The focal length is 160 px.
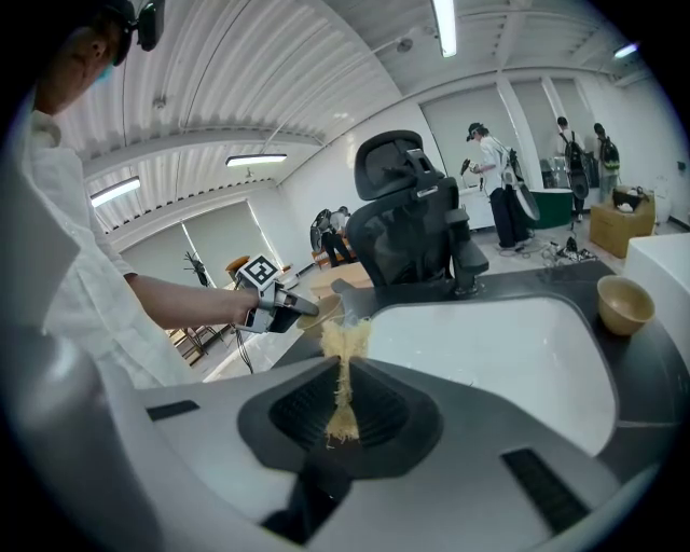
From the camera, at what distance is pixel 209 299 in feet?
0.80

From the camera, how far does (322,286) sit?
1.72 m

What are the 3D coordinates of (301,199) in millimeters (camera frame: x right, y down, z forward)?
(-1226, -2042, 4003)

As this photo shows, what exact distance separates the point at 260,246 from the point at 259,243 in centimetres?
8.7

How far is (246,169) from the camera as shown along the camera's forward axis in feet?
9.18

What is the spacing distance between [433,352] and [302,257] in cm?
462.7

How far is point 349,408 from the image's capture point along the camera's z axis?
0.322 feet

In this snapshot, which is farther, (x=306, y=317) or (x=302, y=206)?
(x=302, y=206)

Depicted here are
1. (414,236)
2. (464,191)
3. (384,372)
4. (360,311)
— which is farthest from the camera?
(464,191)

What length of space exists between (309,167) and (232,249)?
105.65 inches

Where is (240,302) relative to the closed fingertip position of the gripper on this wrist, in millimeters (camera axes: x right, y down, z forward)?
(-200, -3, 175)

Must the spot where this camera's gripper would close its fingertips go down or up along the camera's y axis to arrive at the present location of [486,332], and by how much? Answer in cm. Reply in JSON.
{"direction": "down", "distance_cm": 4.6}

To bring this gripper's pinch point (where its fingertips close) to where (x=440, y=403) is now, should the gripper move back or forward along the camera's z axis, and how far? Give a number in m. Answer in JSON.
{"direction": "back", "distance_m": 0.060}

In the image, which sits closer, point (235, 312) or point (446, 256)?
point (235, 312)

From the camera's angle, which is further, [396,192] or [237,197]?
[237,197]

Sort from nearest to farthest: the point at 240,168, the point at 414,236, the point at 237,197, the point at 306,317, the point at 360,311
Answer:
1. the point at 306,317
2. the point at 360,311
3. the point at 414,236
4. the point at 240,168
5. the point at 237,197

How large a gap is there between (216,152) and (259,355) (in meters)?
3.10

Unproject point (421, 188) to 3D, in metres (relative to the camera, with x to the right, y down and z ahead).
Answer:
(0.211, -0.255, 0.410)

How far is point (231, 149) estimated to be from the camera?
190.8cm

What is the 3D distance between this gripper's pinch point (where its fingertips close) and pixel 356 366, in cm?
1.7

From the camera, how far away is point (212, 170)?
2.15 m

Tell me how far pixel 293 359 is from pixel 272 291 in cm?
17.8

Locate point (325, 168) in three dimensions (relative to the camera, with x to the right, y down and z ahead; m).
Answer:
(-0.519, -2.502, 3.344)

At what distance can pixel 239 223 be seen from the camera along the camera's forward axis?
11.177 feet

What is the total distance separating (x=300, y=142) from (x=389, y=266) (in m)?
3.39

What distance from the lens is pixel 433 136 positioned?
2.18m

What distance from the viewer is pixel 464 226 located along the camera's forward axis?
10.42 inches
